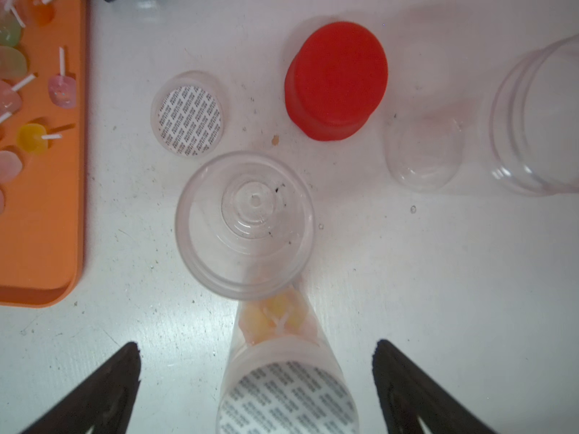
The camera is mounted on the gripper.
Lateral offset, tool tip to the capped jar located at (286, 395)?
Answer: 10 millimeters to the right.
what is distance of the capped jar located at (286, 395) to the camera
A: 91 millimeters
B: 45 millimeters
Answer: A
